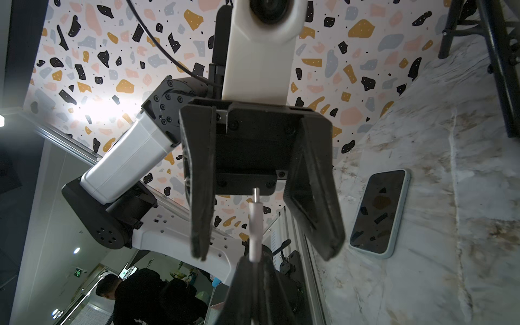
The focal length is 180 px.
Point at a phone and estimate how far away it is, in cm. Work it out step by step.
Location: (376, 226)
Opposite edges: (369, 254), (390, 170)
Size in the image = √((390 − 369)² + (254 − 170)²) = 87 px
Real size ≈ 14.9 cm
Distance = focal length × real size ÷ size in the image = 180 × 14.9 ÷ 87 = 30.8 cm
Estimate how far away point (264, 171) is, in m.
0.144
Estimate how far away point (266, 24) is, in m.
0.097
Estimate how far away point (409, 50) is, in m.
0.477
